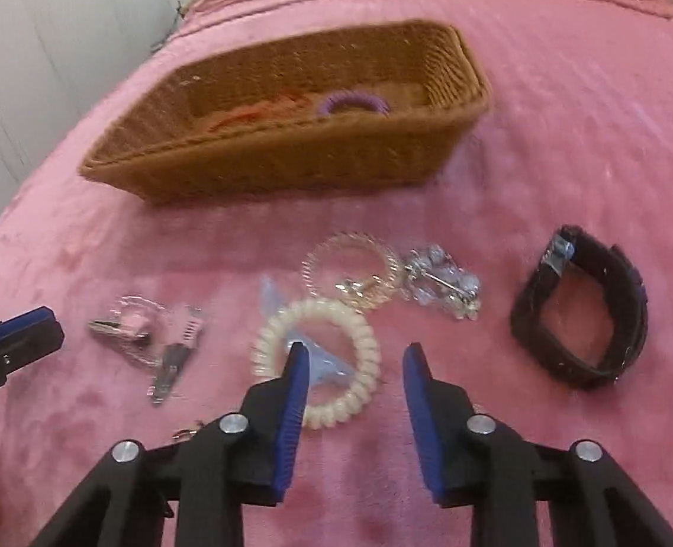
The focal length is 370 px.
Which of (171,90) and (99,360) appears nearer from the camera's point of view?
(99,360)

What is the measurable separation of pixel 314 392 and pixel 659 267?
0.192 meters

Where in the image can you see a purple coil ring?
(354, 100)

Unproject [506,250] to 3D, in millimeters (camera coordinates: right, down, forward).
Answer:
(87, -12, 171)

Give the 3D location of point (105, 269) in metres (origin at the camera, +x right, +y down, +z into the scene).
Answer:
(-0.175, -0.002, 0.236)

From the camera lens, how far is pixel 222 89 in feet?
1.047

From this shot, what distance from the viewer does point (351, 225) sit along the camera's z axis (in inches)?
8.08

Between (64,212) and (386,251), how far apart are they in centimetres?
35.5

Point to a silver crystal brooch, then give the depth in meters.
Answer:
[443, 280], 0.165 meters

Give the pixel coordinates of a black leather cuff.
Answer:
[579, 322]

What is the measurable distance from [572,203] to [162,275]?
0.256 m

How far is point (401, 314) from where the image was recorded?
0.164m

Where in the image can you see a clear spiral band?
(351, 269)

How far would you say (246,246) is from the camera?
0.212 metres

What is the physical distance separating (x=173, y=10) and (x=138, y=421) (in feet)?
7.316

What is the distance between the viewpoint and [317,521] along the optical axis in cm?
11.7

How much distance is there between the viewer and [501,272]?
0.165 metres

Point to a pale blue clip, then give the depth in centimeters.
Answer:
(325, 366), 14.8 centimeters

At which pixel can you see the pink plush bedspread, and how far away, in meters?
(627, 132), 0.208 meters

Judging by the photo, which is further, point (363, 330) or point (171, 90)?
point (171, 90)

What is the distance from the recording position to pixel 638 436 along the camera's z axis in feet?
0.331

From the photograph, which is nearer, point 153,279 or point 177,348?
point 177,348

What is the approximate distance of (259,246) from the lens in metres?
0.210
